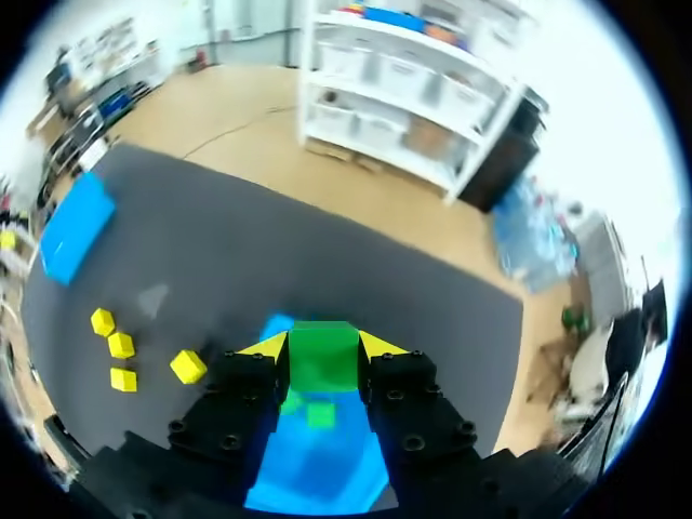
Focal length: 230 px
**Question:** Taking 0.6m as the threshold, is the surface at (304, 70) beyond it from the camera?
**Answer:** Yep

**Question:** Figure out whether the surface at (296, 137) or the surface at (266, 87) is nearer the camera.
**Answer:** The surface at (296, 137)

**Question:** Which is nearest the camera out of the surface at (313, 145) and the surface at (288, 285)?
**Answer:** The surface at (288, 285)

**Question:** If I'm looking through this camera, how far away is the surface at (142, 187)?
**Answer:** About 0.353m

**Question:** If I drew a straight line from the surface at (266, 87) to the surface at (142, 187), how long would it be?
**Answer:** About 2.361m

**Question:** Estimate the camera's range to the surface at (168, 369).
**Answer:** About 0.218m

